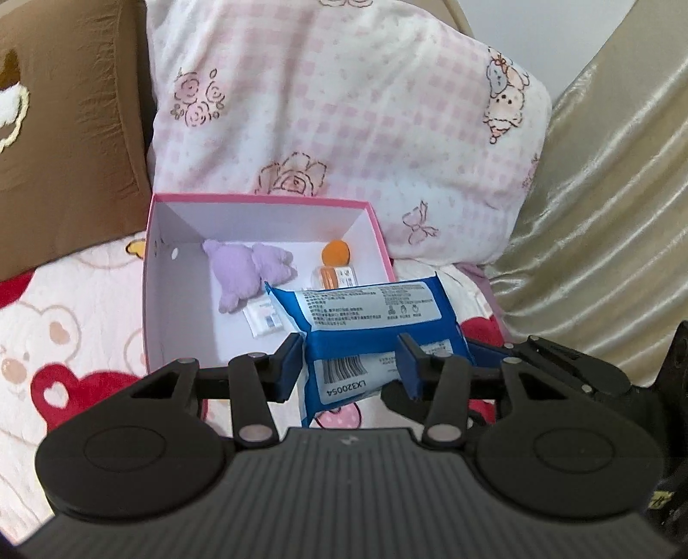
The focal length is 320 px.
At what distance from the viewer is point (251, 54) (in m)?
0.28

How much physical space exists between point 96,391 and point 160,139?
0.32 meters

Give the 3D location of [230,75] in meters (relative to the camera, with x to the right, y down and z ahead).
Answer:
(-0.126, -0.202, 0.286)

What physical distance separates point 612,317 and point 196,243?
2.913 feet

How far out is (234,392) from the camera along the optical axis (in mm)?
76

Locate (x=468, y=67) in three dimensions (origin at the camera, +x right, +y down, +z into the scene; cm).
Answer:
(16.4, -26.7, 35.6)

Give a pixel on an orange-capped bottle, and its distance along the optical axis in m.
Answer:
(336, 258), 0.470 m

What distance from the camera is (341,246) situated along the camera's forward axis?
0.48 meters

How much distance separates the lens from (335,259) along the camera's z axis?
0.47m

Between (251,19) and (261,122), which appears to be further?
(261,122)

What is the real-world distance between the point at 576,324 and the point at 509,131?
1.770ft

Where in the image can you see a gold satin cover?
(602,215)

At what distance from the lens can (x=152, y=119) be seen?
1.118 ft

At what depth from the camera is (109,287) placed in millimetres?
335

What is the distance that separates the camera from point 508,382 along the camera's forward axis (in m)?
0.08

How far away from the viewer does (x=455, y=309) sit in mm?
546

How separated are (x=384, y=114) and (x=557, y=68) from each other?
0.59m

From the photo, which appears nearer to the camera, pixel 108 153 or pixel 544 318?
pixel 108 153

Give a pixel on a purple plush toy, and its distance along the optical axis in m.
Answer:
[250,271], 0.397 m

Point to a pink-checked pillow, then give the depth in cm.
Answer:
[344, 108], 36.1 cm

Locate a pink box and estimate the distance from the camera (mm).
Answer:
[148, 301], 284 mm

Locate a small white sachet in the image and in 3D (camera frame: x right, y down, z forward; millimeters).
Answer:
[265, 320], at (-103, 71, 391)
